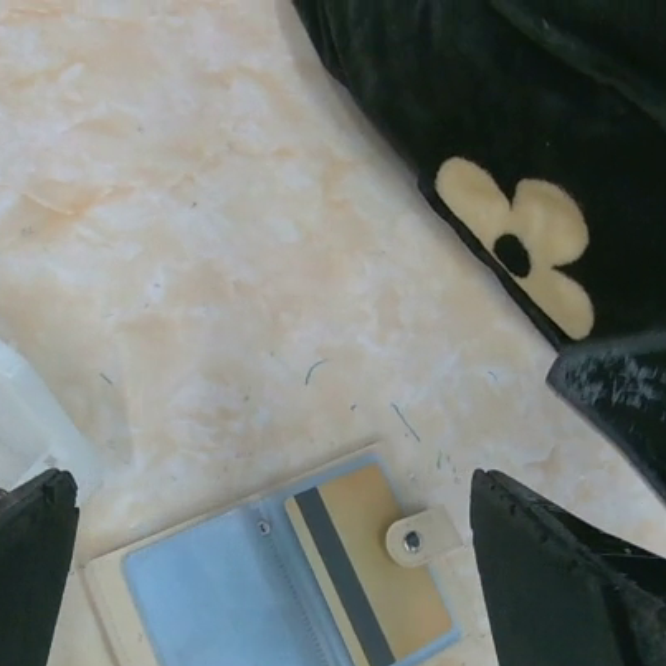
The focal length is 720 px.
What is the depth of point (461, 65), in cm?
35.2
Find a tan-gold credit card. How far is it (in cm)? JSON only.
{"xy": [384, 599], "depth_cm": 32.5}
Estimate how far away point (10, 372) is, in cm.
23.8
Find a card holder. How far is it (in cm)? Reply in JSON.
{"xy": [266, 623], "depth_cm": 31.0}
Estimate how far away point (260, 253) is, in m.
0.38
